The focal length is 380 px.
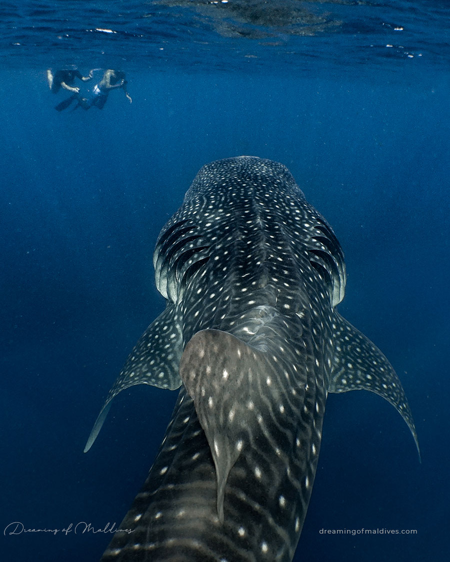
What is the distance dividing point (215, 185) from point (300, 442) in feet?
16.4

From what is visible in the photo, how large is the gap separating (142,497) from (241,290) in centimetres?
185

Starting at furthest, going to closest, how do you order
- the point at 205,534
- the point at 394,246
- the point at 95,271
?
the point at 394,246 > the point at 95,271 > the point at 205,534

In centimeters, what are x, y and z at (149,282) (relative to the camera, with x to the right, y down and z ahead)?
(-180, 5, 895)

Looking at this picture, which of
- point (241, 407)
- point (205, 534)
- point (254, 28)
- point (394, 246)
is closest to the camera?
point (205, 534)

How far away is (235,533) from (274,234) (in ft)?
10.0

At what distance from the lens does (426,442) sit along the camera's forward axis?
5.91 metres

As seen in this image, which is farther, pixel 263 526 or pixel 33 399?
pixel 33 399

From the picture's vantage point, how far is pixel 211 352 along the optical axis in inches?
75.5

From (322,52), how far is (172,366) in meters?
20.9

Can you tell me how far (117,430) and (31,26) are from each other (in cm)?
1549

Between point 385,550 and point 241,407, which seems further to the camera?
point 385,550

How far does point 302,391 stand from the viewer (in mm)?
2381

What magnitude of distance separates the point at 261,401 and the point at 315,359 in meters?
0.84

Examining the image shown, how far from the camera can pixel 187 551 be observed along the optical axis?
1.57 meters

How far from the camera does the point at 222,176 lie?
276 inches

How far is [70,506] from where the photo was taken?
4762 millimetres

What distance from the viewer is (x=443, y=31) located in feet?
45.6

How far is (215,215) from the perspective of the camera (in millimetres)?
5102

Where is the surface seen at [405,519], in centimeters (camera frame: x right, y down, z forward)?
(241, 320, 503)

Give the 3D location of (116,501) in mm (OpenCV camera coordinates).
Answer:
(-1391, 2821, 4812)

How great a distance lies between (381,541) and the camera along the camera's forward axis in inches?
191
